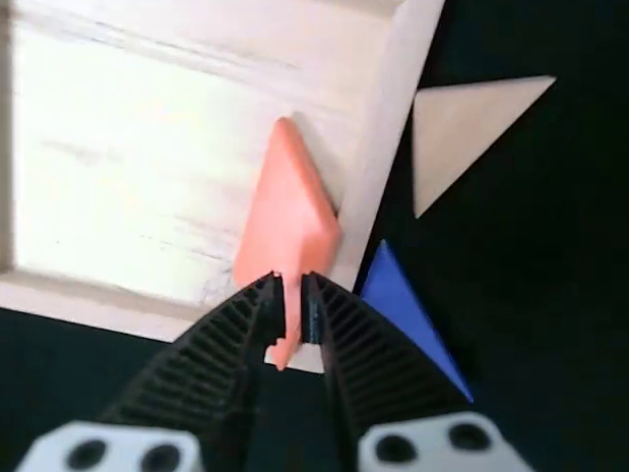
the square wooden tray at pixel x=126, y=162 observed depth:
13.5 cm
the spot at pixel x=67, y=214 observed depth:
14.2 cm
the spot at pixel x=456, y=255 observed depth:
14.5 cm
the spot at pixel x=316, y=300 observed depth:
11.6 cm
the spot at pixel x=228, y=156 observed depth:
13.3 cm
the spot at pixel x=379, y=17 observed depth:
11.6 cm
